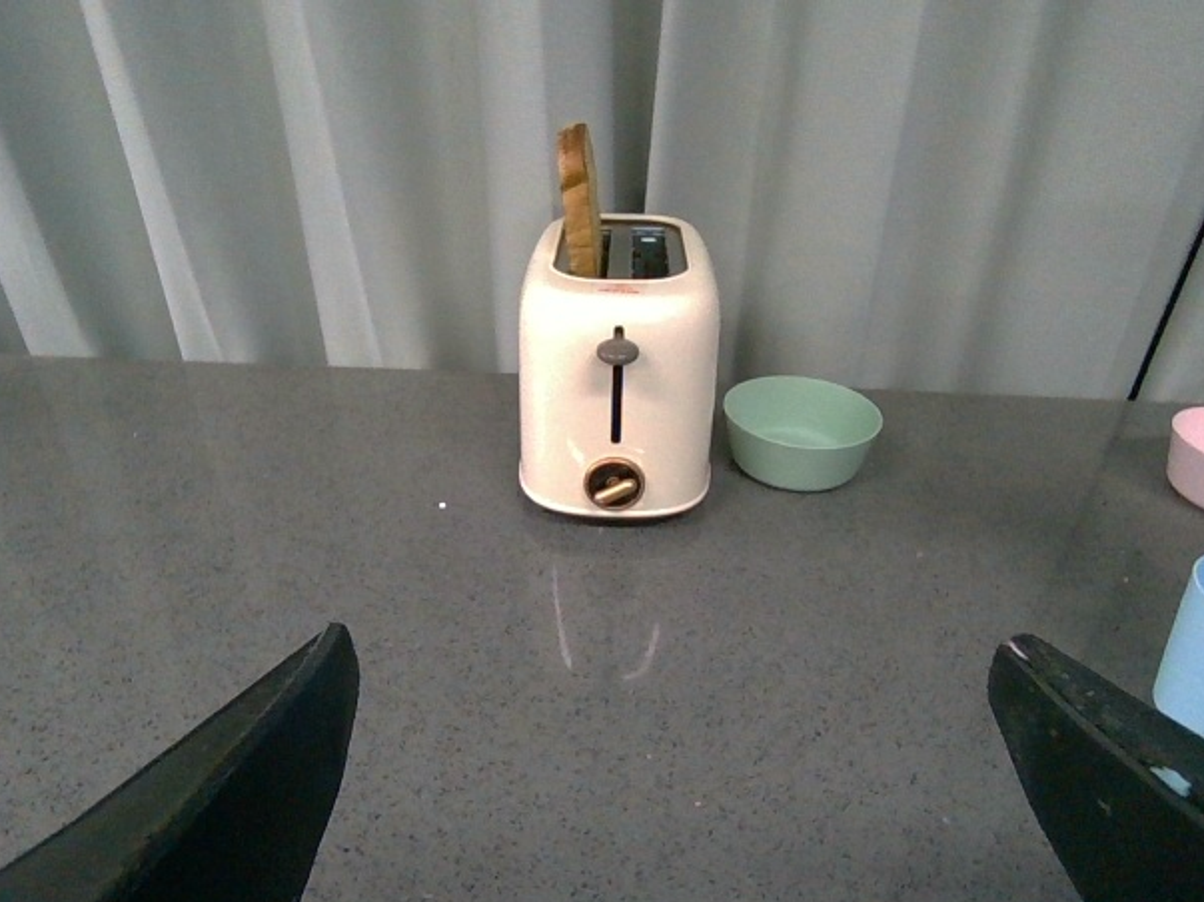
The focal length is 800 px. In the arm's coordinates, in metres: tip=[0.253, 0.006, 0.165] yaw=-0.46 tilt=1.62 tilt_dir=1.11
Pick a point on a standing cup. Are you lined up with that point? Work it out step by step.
Standing cup: pixel (1201, 647)
Where the gripper would land, going straight down: below the picture
Error right in the picture ≈ 0.287 m
Error up in the picture ≈ 0.220 m
Picture right, in the arm's axes = (cos(yaw), sin(yaw)) = (cos(-0.46), sin(-0.46)) = (0.896, -0.444)
Picture up, in the arm's axes = (-sin(yaw), cos(yaw)) = (0.444, 0.896)
Move = error right · picture right + error up · picture up = 0.287 · (0.896, -0.444) + 0.220 · (0.444, 0.896) = (0.355, 0.070) m
New position = tip + move = (0.253, 0.006) + (0.355, 0.070) = (0.608, 0.076) m
Length of the move = √(0.355² + 0.070²) = 0.362 m
Lined up (within 0.02 m)? 0.362 ≥ 0.02, so no
